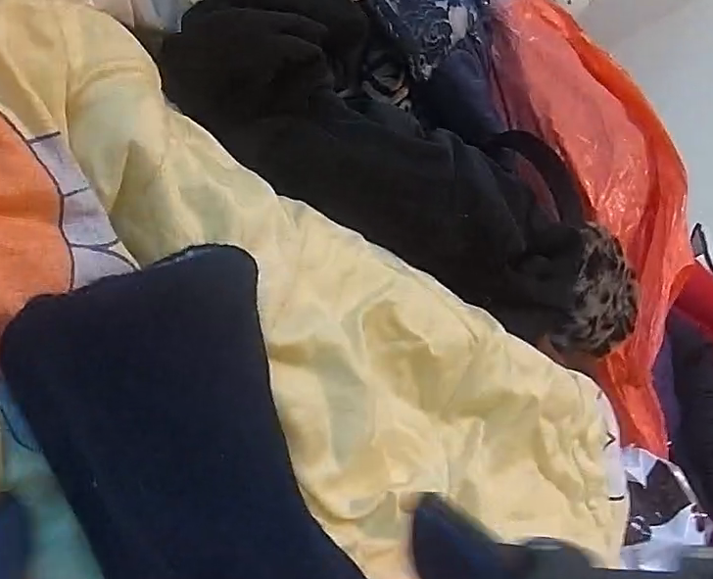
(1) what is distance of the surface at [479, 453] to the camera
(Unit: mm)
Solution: Maybe 320mm.
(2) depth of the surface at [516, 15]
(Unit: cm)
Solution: I'd estimate 76.9cm.
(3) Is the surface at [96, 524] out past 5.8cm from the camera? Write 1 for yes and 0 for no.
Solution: 1
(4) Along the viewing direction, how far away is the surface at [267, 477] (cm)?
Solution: 14.7cm from the camera.
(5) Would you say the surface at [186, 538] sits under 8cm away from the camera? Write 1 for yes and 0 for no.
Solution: 0
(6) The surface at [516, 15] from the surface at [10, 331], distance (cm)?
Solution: Close to 75.1cm.
